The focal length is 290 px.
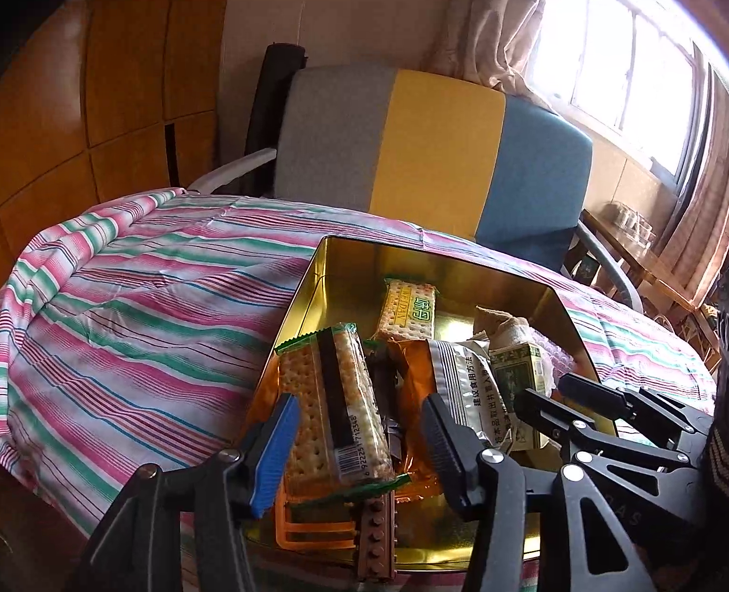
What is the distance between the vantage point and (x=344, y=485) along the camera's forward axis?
0.102m

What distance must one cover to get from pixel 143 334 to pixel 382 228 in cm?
34.8

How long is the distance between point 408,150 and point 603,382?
0.837 meters

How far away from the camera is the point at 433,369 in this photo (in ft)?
0.540

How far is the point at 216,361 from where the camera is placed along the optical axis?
218mm

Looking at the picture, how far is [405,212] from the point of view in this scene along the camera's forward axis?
94.3 centimetres

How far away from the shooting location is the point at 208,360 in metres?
0.217

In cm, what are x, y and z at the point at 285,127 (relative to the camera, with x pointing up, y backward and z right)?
(61.3, -89.1, -27.6)

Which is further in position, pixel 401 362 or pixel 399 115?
pixel 399 115

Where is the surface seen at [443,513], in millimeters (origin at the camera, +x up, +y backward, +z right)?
(-141, -146, 53)

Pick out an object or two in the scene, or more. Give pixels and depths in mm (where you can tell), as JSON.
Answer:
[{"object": "clear cracker packet", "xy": [332, 404]}, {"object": "gold tin", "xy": [436, 257], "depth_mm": 295}, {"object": "brown brick strip", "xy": [377, 539], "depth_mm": 86}]

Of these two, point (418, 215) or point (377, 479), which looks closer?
point (377, 479)

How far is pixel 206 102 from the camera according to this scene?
989mm

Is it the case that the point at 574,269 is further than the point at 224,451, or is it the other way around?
the point at 574,269

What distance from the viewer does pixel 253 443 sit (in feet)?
0.254

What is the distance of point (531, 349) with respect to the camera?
167 millimetres

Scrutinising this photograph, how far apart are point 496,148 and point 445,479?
97.6 centimetres

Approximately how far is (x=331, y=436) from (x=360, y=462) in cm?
1.9
